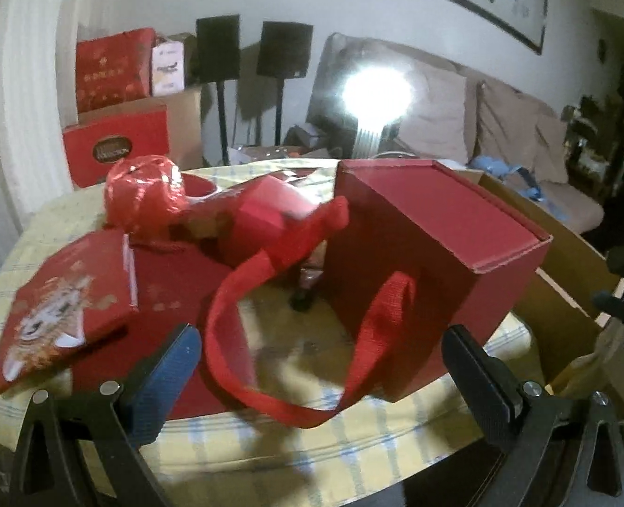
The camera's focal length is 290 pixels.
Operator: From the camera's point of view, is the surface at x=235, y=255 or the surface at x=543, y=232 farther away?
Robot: the surface at x=235, y=255
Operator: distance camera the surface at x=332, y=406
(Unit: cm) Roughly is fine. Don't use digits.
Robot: seventeen centimetres
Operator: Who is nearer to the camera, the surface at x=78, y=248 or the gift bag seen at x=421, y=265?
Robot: the gift bag seen at x=421, y=265
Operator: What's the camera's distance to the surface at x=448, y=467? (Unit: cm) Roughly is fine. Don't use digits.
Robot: sixteen centimetres
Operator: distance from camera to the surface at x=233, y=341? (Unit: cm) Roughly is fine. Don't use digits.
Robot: nineteen centimetres
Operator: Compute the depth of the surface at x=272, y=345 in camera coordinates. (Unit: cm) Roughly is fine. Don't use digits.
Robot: twenty-one centimetres
